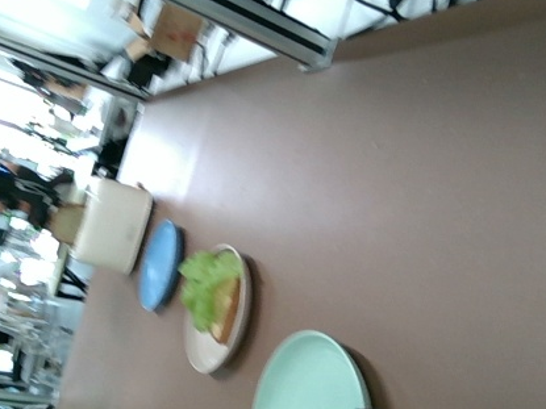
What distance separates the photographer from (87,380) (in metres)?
1.474

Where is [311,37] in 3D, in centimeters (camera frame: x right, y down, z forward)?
(5.2, -23.3, 73.2)

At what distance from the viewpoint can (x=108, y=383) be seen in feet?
4.150

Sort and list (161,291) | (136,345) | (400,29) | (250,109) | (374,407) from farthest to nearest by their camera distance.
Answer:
(136,345)
(161,291)
(250,109)
(400,29)
(374,407)

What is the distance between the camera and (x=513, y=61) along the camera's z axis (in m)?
0.456

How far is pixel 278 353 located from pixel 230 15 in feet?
1.424

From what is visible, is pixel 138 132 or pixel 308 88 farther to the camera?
pixel 138 132

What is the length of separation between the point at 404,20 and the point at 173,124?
2.939ft

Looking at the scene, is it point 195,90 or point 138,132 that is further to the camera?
point 138,132

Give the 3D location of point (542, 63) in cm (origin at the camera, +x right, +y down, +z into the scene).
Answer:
(21.8, -11.3, 43.1)

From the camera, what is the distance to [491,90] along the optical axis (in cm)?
46.8

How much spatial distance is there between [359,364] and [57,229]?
101.1 cm

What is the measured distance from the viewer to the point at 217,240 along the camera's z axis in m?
0.904

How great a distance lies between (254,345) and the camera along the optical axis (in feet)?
2.268

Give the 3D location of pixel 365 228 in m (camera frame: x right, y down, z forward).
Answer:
(0.100, 0.027, 0.562)

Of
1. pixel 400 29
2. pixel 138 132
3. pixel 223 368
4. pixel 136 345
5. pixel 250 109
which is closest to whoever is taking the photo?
pixel 400 29

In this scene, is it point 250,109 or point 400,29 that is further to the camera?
point 250,109

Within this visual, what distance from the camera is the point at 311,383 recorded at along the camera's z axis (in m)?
0.551

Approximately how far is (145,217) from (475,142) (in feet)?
3.232

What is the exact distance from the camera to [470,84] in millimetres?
492

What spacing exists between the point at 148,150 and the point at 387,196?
1.172m

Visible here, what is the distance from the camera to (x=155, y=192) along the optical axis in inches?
53.37

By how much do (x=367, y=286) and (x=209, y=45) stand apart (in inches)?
37.06
